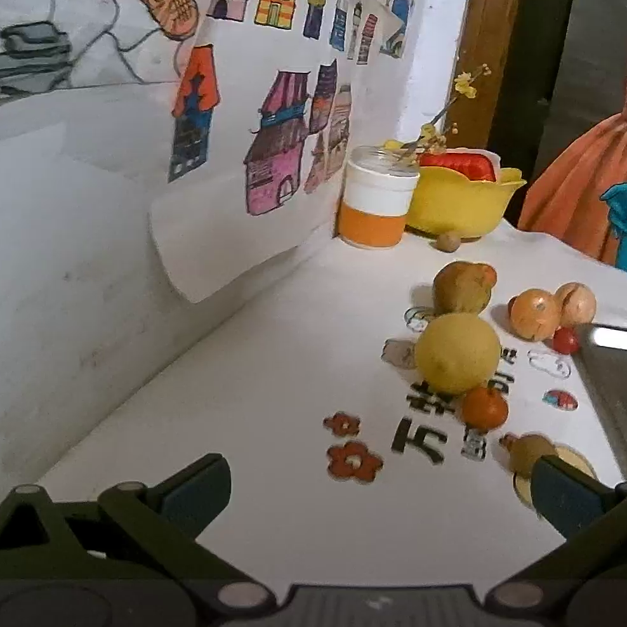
Suppose someone pokes the yellow bowl at (448, 200) so it slides right in the picture; does it go toward the centre or away from the centre of the frame?
away from the centre
Which way, right or left, is the correct direction to pan the camera to centre the yellow bowl at (448, 200)?
right
